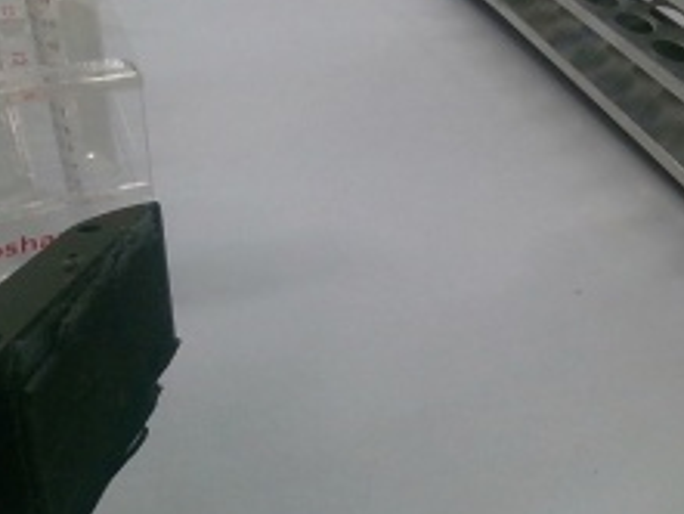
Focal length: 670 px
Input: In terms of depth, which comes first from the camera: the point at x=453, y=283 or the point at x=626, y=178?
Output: Between the point at x=626, y=178 and the point at x=453, y=283, the nearer to the camera turns out to be the point at x=453, y=283.
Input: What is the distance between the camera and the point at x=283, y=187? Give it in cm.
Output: The point at x=283, y=187 is at a depth of 25.5cm.
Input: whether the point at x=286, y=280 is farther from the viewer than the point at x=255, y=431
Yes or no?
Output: yes
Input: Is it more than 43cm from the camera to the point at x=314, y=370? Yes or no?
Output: no
